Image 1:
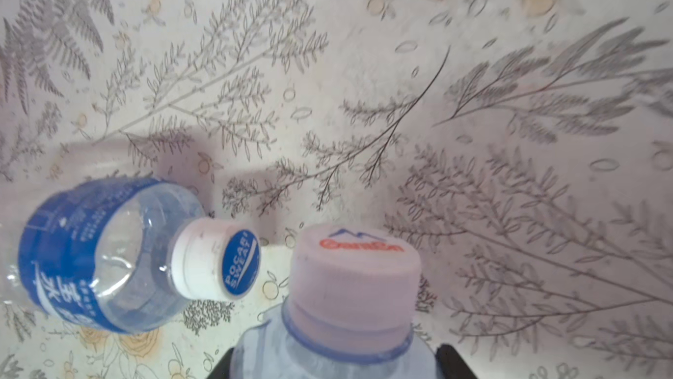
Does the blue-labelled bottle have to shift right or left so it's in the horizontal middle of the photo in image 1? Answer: right
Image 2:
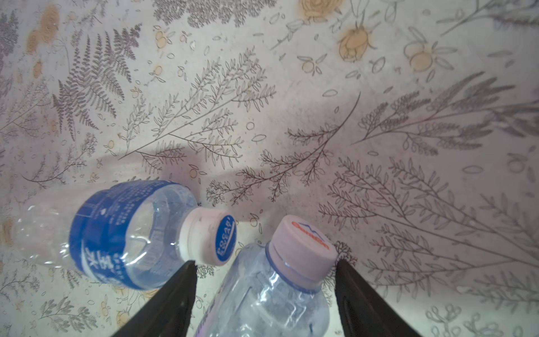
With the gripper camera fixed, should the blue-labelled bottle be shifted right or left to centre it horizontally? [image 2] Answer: right
